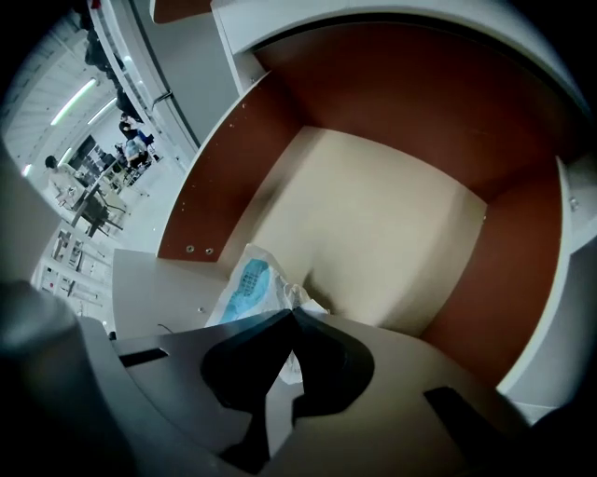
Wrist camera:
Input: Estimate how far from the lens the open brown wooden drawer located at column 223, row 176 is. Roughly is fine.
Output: 6 inches.
